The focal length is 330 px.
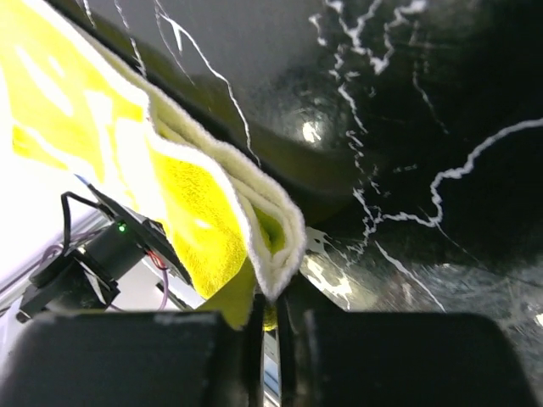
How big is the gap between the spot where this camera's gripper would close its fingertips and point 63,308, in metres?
0.338

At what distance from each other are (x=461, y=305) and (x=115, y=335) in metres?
0.088

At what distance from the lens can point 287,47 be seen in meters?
0.069

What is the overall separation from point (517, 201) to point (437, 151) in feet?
0.052

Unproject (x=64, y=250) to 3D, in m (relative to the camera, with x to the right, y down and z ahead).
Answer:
(-0.252, 0.052, 0.394)

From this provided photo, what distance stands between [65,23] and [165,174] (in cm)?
6.5

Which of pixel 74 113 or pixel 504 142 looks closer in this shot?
pixel 504 142

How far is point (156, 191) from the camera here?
156mm

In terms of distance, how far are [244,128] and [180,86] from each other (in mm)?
29

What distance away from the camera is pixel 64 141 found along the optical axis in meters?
0.168

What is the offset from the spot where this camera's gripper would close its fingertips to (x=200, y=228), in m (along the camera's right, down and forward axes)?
(-0.032, -0.010, 0.001)

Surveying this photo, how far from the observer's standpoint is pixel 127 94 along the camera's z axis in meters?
0.119

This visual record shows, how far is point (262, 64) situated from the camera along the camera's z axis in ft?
0.255

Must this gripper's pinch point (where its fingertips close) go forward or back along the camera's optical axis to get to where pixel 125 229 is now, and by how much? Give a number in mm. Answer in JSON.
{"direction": "forward", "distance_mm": 278}

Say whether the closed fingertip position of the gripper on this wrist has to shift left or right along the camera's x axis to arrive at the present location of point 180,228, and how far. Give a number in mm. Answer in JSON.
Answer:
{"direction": "left", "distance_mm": 47}

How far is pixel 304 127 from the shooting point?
0.083 m

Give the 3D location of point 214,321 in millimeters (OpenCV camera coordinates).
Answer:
(-6, 12, 35)

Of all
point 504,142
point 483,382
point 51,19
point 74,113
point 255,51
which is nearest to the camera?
point 483,382

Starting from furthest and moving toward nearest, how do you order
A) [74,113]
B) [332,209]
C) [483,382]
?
[74,113]
[332,209]
[483,382]

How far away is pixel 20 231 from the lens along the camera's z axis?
65.0 centimetres

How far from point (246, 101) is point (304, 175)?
0.087 feet

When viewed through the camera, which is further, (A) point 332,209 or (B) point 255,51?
(A) point 332,209

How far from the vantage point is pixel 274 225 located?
0.109 meters

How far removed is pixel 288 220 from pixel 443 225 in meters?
0.047

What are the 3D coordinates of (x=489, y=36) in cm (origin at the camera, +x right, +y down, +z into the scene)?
(2.9, -2.3, 4.4)

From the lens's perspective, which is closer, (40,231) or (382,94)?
(382,94)

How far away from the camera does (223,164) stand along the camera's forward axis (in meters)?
0.112
